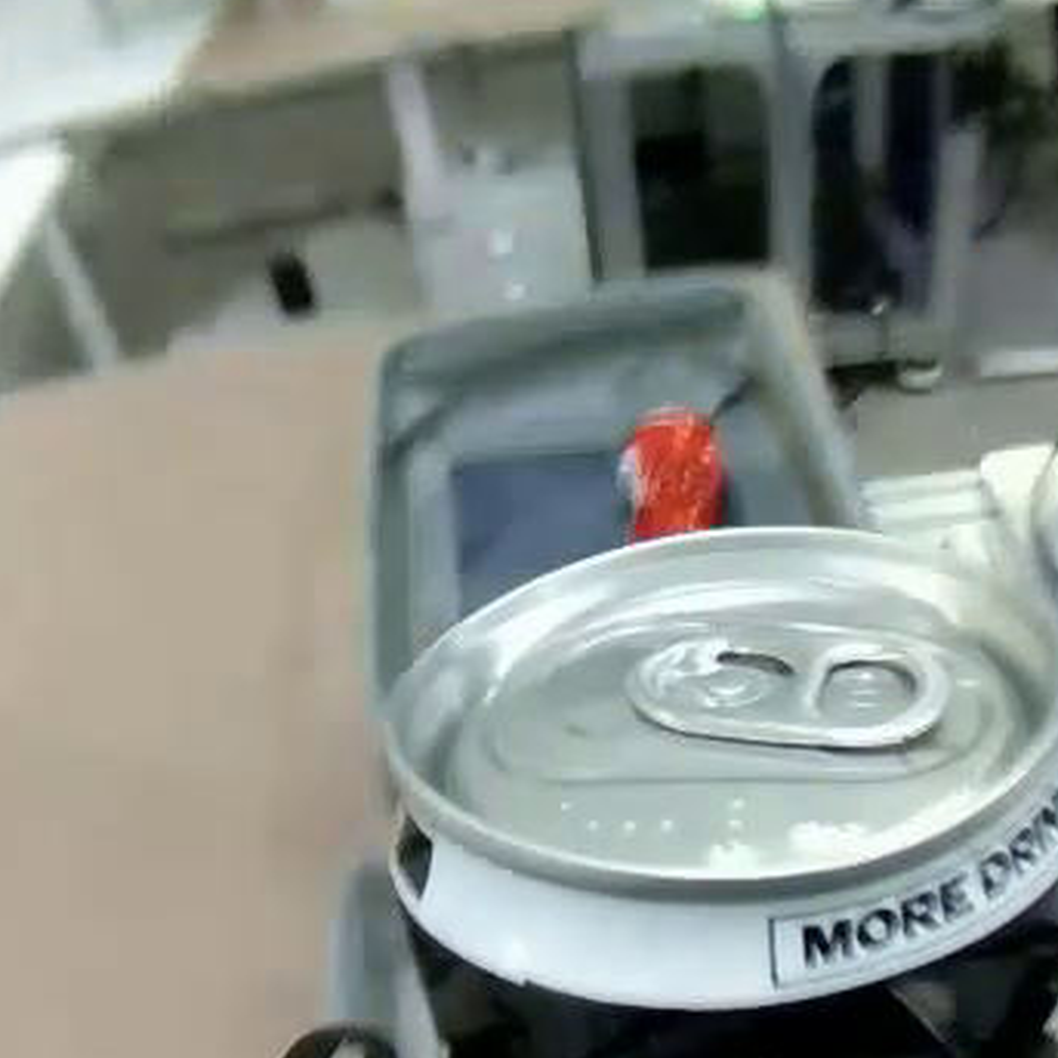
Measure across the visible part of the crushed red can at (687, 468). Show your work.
True size ≈ 5.4 cm
Edge pixels: (621, 479), (724, 462)
Size in pixels = sqrt((724 - 621)^2 + (479 - 462)^2) = 104 px
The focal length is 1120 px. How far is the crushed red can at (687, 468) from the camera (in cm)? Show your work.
Distance from the camera = focal length * true size / size in pixels = 1120 * 5.4 / 104 = 58.2 cm
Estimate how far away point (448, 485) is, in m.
0.627
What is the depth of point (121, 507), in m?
0.664
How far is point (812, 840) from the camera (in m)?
0.094
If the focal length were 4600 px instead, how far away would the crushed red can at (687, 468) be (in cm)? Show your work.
Distance from the camera = focal length * true size / size in pixels = 4600 * 5.4 / 104 = 238.8 cm
